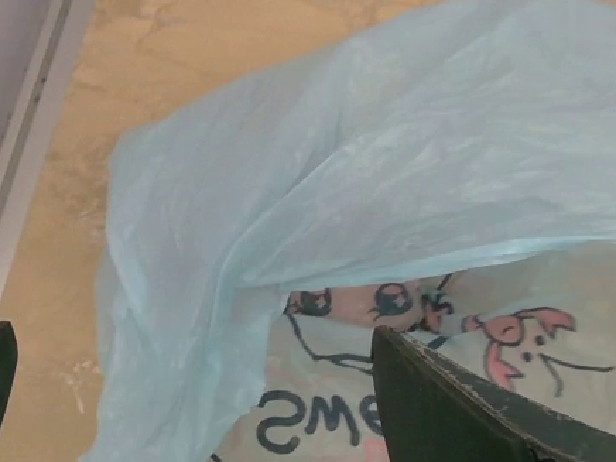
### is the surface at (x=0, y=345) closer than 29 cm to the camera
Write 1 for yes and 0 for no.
1

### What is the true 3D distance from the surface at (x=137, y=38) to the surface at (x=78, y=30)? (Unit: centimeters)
5.8 cm

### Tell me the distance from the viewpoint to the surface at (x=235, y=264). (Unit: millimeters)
313 mm

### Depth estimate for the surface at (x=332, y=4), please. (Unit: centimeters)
48.2 cm

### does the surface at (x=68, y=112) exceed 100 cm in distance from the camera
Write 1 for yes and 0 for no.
0

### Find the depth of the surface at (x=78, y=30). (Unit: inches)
19.0 in

